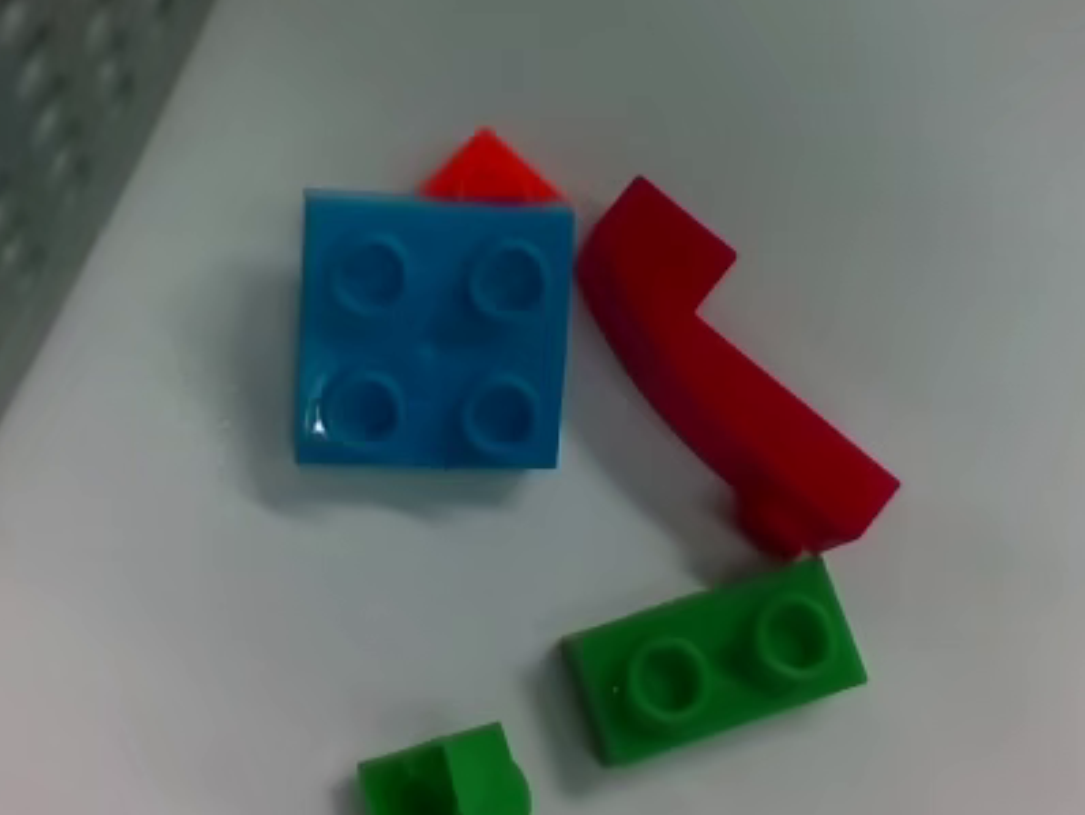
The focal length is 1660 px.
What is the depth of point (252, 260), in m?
0.20
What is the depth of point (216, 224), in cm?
20.4
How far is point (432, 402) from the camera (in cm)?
18.8
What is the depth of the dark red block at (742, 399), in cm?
19.4
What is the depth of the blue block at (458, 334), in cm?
18.9
